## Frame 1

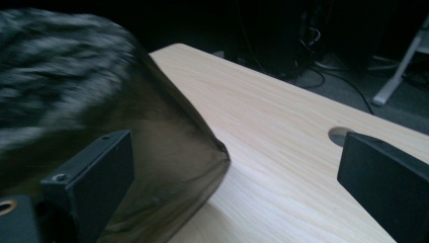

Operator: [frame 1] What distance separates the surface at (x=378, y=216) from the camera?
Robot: 7.5 cm
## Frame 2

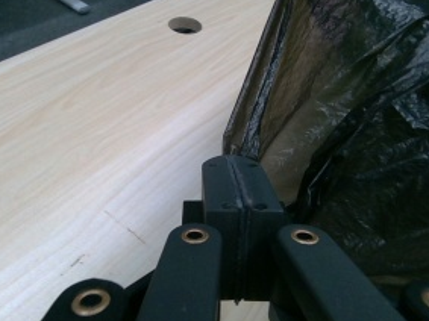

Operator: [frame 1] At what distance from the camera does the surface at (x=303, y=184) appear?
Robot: 29.0 cm
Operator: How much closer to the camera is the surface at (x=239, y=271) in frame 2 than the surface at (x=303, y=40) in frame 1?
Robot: 162.2 cm
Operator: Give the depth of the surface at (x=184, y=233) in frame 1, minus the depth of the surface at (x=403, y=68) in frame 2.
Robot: 12.5 cm
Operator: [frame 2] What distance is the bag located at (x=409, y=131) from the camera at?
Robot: 12.8 cm
